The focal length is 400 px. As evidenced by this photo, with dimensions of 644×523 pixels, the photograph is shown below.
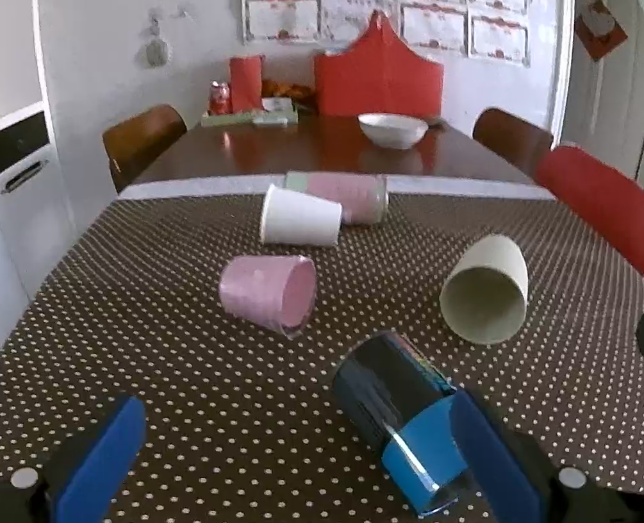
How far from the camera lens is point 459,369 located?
31.4 centimetres

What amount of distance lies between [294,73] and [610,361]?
1.33 m

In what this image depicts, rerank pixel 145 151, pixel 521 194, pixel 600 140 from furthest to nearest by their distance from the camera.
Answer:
pixel 600 140 > pixel 145 151 > pixel 521 194

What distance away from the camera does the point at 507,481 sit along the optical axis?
74 mm

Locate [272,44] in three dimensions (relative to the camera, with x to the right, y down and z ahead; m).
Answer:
(-0.166, -0.780, 1.251)

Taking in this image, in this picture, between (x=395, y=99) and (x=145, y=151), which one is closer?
(x=145, y=151)

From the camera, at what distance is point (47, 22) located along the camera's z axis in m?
1.06

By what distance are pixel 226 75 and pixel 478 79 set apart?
963mm

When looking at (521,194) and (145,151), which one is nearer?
(521,194)

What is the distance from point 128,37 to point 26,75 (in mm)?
480

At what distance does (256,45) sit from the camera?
4.099ft

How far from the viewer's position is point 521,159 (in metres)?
1.00

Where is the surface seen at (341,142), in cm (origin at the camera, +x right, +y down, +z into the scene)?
(5.0, -28.8, 92.6)

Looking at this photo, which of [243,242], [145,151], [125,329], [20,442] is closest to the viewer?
[20,442]

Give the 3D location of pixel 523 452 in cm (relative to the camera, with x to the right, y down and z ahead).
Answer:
(4.9, 4.4, 7.6)

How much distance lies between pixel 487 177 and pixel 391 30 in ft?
2.08

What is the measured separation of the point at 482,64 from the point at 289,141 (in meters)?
0.95

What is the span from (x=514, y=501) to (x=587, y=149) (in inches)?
107.52

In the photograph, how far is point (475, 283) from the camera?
366mm

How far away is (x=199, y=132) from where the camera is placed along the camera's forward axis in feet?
3.41

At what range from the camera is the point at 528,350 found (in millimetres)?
331

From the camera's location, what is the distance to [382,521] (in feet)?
0.66

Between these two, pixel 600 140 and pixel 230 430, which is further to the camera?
pixel 600 140
